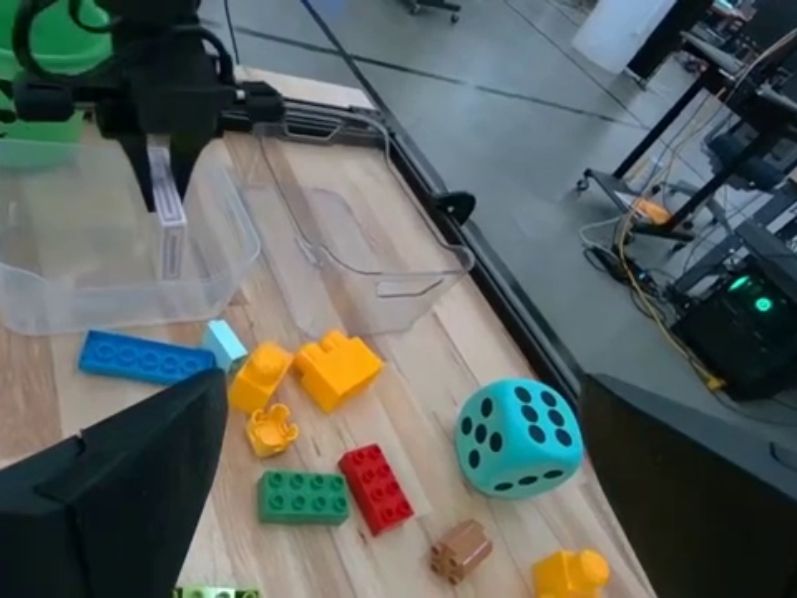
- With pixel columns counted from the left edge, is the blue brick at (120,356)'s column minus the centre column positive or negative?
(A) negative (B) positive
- (A)
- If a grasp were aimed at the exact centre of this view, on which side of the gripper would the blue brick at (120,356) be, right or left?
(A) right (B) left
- (B)
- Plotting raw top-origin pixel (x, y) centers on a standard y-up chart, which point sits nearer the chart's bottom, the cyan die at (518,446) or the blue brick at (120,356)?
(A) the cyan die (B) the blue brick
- (B)
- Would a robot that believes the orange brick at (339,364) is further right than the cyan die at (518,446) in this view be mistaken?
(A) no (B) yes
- (B)
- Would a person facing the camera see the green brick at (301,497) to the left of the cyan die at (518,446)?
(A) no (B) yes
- (A)
